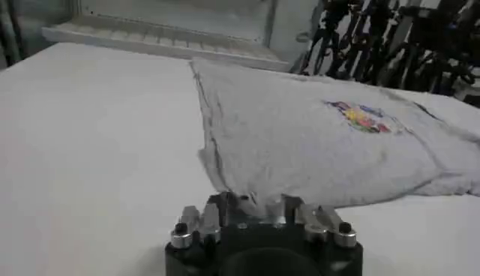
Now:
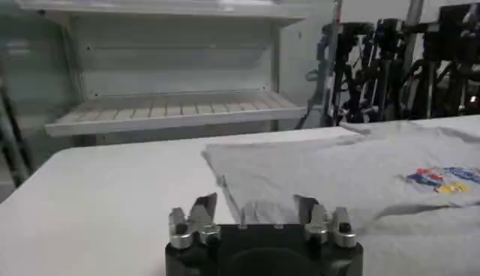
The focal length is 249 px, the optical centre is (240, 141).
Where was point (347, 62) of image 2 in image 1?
[336, 30]
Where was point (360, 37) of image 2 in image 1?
[352, 6]
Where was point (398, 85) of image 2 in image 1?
[380, 64]
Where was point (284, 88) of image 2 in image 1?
[275, 46]
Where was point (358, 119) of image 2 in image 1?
hidden
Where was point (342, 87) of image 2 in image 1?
[326, 52]
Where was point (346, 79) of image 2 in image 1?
[332, 45]
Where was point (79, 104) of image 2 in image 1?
[74, 17]
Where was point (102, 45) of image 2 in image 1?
out of view
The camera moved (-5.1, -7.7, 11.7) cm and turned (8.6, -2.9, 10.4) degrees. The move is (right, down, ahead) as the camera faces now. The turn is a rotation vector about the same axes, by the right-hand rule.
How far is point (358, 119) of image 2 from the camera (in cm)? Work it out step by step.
Match in image 1: hidden, so can't triangulate
Depth by eye ≈ 118.4 cm
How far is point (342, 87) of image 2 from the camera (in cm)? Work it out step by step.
Match in image 1: (326, 52)
Lens distortion: small
Without the rotation = (326, 52) rotated by (-8.6, 2.9, -10.4) degrees = (322, 76)
Shift in x = 322 − 342 = -20 px
Pixels from centre = 322 − 240 = 82 px
Depth = (focal length × move right − pixels from centre × move ahead) / shift = (249 × (-5.1) − 82 × 11.7) / (-20) = (-1269.9 − 959.4) / (-20) = -2229.3 / (-20) = 111.5 cm
